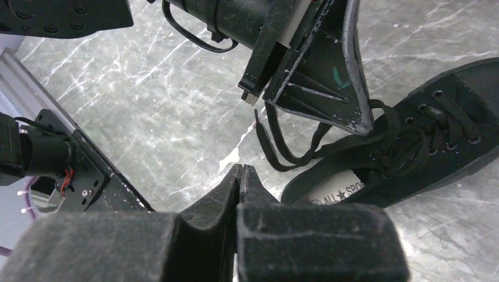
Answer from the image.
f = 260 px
One statement says the shoe near (430, 144) is right of the image centre; another says it is left. Which should be rejected, the first or the second?
the second
To grab the printed label near (343, 184), should the operator jog the gripper to the right or left, as seen in the camera image?
right
If the printed label near (343, 184) is pushed straight away from the shoe near (430, 144), which way does the printed label near (343, 184) slide in the image, right or left?
left
